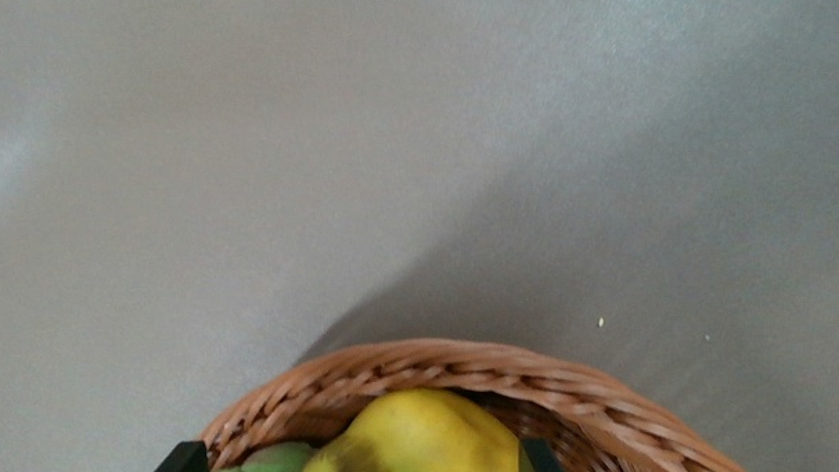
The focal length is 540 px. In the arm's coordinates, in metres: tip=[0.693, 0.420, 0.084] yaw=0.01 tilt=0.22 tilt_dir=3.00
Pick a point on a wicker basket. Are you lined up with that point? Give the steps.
Wicker basket: at (625, 449)
Spot straight below the gripper: (364, 449)
Gap right in the picture ≈ 0.080 m
Gap up in the picture ≈ -0.005 m
Picture right, in the arm's axes = (cos(yaw), sin(yaw)) = (cos(0.01), sin(0.01)) = (1.000, 0.010)
Picture up, in the arm's axes = (-sin(yaw), cos(yaw)) = (-0.010, 1.000)
Move = gap right × picture right + gap up × picture up = 0.080 × (1.000, 0.010) + (-0.005) × (-0.010, 1.000) = (0.080, -0.004) m
Target = tip + move = (0.693, 0.420) + (0.080, -0.004) = (0.773, 0.416) m
Length of the move = √(0.080² + (-0.004)²) = 0.080 m
Lined up (within 0.02 m)? 0.080 ≥ 0.02, so no
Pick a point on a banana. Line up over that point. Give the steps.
Banana: at (421, 446)
Spot straight below the gripper: (364, 449)
Gap right in the picture ≈ 0.016 m
Gap up in the picture ≈ 0.000 m
Picture right, in the arm's axes = (cos(yaw), sin(yaw)) = (cos(0.01), sin(0.01)) = (1.000, 0.010)
Picture up, in the arm's axes = (-sin(yaw), cos(yaw)) = (-0.010, 1.000)
Move = gap right × picture right + gap up × picture up = 0.016 × (1.000, 0.010) + 0.000 × (-0.010, 1.000) = (0.016, 0.000) m
Target = tip + move = (0.693, 0.420) + (0.016, 0.000) = (0.709, 0.420) m
Length of the move = √(0.016² + 0.000²) = 0.016 m
Lined up before the move (within 0.02 m)? 0.016 < 0.02, so yes
